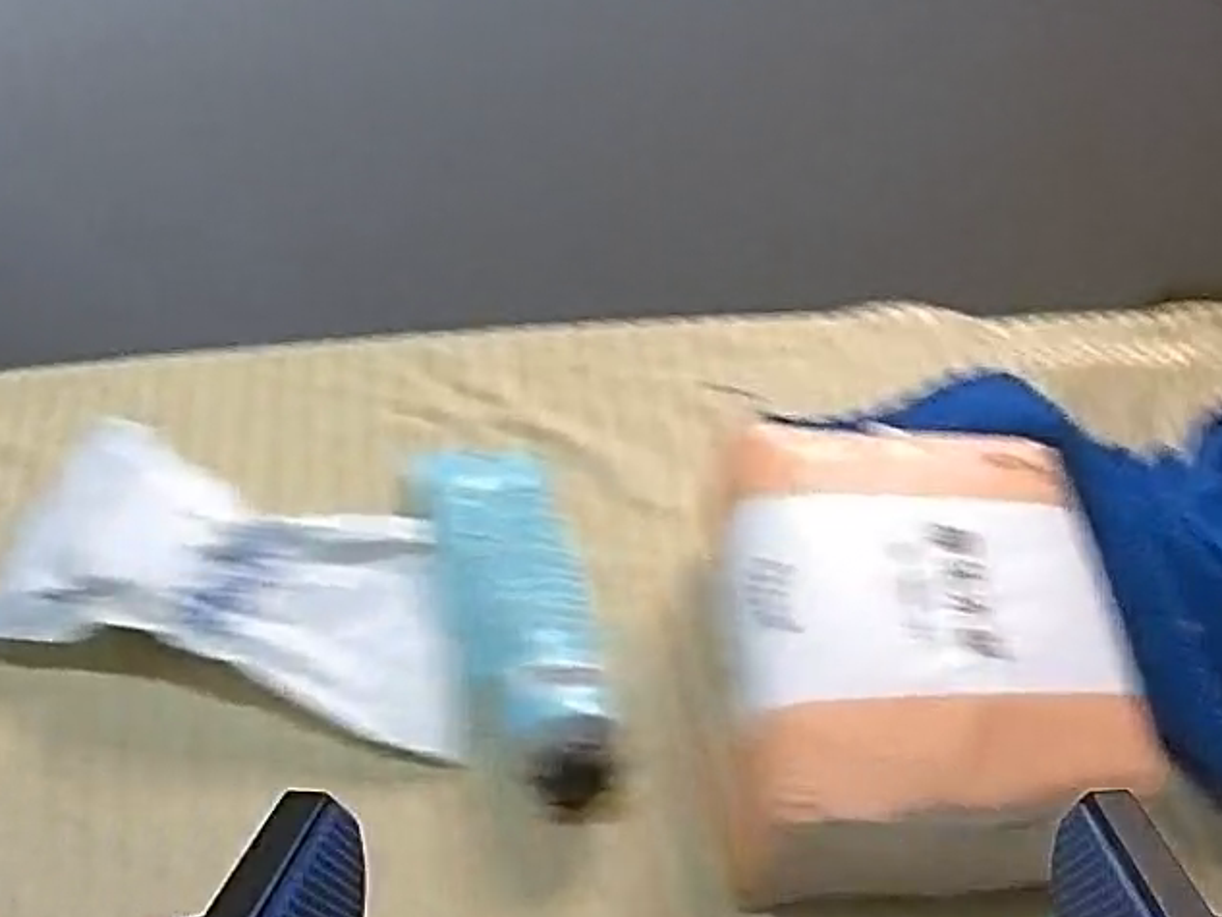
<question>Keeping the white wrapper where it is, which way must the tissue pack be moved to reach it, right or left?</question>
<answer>left</answer>
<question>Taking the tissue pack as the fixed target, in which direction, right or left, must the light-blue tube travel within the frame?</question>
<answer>right</answer>
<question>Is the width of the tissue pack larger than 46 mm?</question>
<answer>yep</answer>
